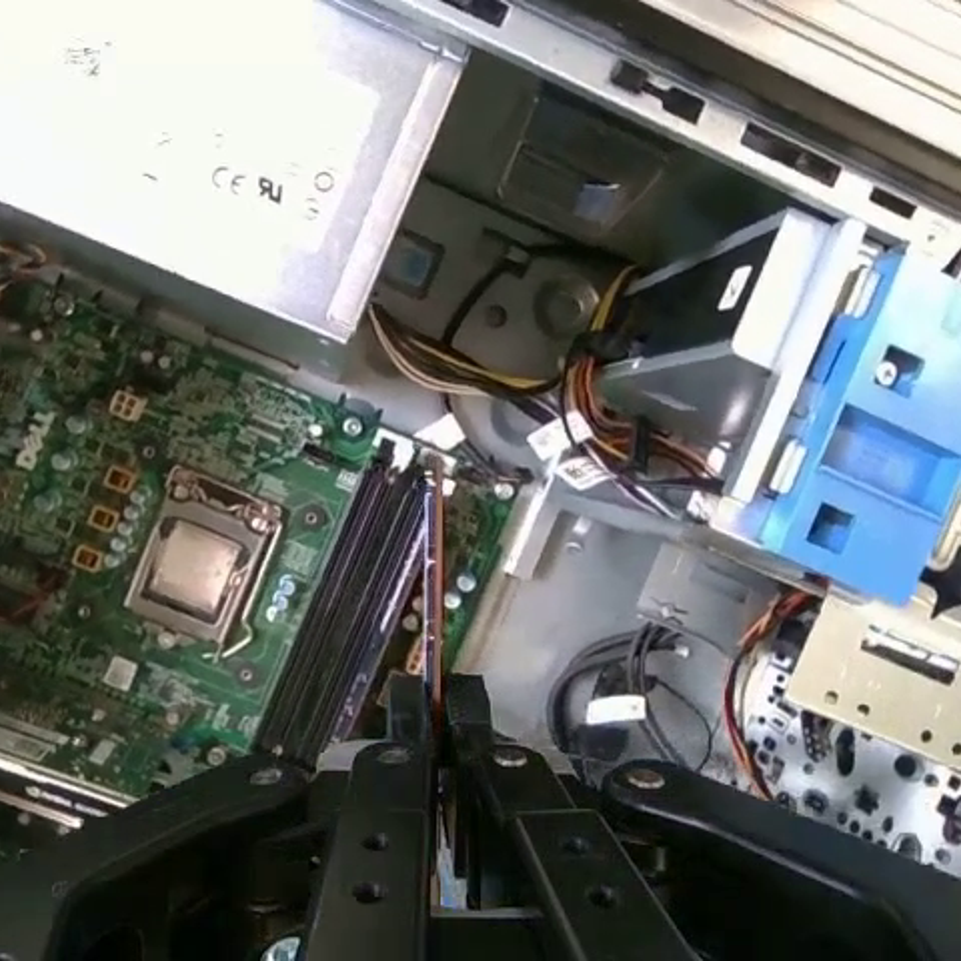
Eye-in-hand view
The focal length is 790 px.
Q: Check whether the width of the CPU socket is under 40 millimeters.
(A) Yes
(B) No
A: (B) No
Q: How far is the CPU socket from where the picture was taken?
(A) 340 millimeters
(B) 202 millimeters
A: (A) 340 millimeters
